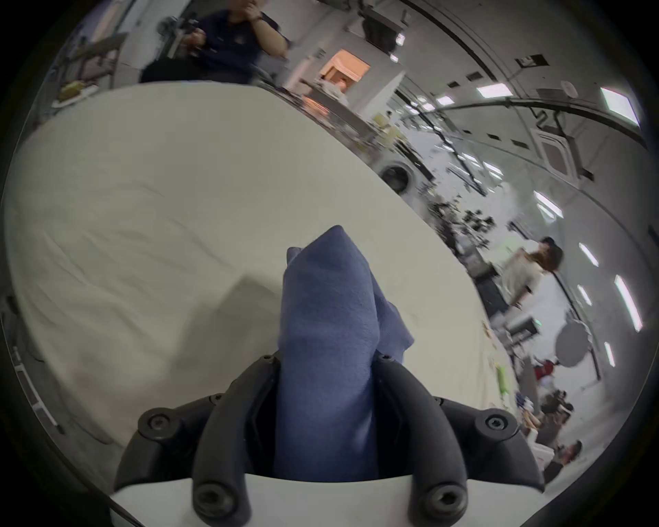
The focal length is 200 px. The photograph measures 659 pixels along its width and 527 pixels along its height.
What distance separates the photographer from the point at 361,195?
0.560 meters

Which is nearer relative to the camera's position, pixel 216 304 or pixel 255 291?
pixel 216 304

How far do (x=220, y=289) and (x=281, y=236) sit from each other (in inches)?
4.60

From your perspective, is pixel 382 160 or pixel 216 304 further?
pixel 382 160

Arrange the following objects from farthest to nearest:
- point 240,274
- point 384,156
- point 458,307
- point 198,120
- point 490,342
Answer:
point 384,156
point 490,342
point 458,307
point 198,120
point 240,274

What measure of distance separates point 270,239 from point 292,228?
0.163 ft

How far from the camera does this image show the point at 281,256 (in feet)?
0.781

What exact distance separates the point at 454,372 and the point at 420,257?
0.382 meters

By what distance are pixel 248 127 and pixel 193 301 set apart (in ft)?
1.456

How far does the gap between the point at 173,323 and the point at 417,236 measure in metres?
0.812

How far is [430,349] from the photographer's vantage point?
0.351 metres

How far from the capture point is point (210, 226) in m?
0.190

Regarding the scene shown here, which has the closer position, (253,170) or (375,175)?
(253,170)

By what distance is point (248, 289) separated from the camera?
0.185 m

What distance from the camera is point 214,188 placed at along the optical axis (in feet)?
0.720

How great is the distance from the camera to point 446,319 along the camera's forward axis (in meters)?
0.493

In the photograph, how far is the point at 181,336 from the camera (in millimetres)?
120

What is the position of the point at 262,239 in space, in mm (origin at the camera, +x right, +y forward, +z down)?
(-84, 232, -31)

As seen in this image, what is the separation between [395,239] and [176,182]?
1.737ft

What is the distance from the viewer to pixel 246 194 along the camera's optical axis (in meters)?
0.254

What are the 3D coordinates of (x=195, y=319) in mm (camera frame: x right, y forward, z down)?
(-114, 136, 47)

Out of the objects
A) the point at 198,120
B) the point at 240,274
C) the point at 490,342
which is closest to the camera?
the point at 240,274

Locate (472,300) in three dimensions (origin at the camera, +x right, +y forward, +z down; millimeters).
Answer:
(813, 908, 210)
